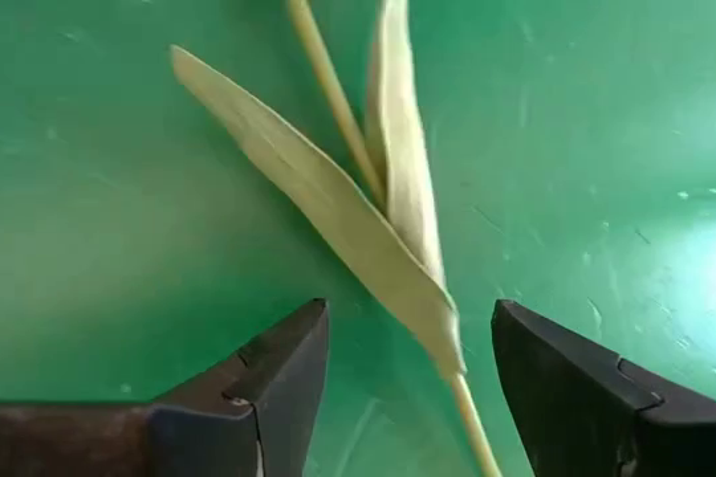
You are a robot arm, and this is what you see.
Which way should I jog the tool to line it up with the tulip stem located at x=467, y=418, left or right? right
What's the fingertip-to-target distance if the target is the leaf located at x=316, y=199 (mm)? My estimate: 37 mm.
